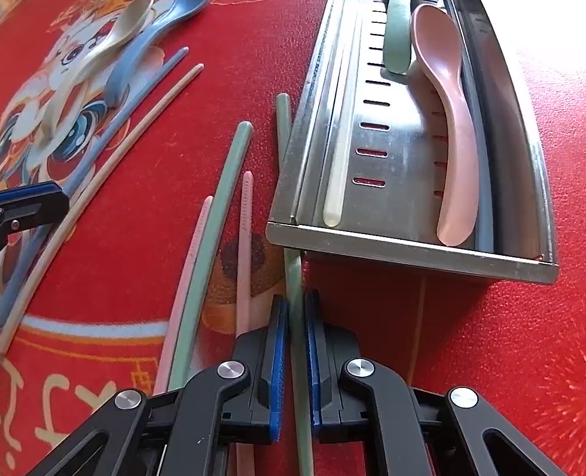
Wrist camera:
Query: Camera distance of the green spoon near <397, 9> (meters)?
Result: Somewhere near 0.158 m.
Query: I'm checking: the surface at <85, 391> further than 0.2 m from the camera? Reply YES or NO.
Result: NO
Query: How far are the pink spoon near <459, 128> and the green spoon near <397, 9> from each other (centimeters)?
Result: I'd say 9.8 cm.
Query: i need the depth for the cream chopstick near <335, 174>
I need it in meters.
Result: The cream chopstick near <335, 174> sits about 0.141 m away.
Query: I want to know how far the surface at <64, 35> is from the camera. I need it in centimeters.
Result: Roughly 25.5 cm.
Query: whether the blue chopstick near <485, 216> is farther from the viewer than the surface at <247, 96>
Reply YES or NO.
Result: NO
